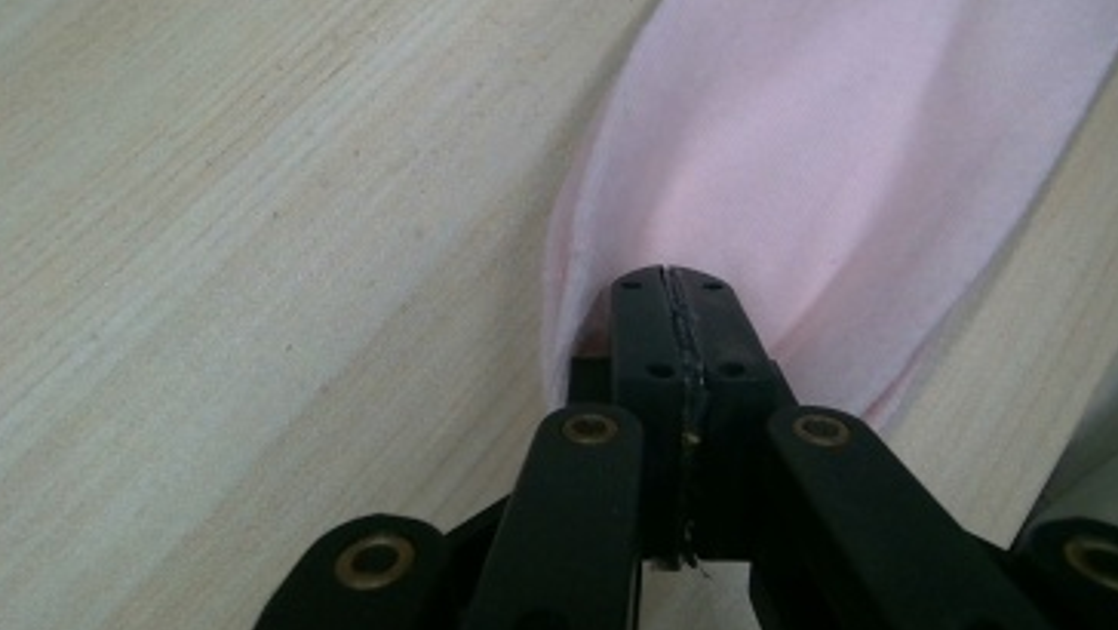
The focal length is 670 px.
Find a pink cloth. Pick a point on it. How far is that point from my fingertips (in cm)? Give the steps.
Where the fingertips would meet: at (665, 336), depth ≈ 11.4 cm
Pink cloth: at (815, 121), depth ≈ 12.7 cm
Ahead = object depth - fingertip depth = 12.7 - 11.4 = 1.3 cm
Right of the fingertips ≈ 3.0 cm
Down from the fingertips ≈ -4.0 cm
Straight-line distance = √(ahead² + right² + down²) = √(1.3² + 3.0² + (-4.0)²) = 5.2 cm
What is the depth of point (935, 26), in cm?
13.4
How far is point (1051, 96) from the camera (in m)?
0.135
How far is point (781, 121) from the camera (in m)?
0.126
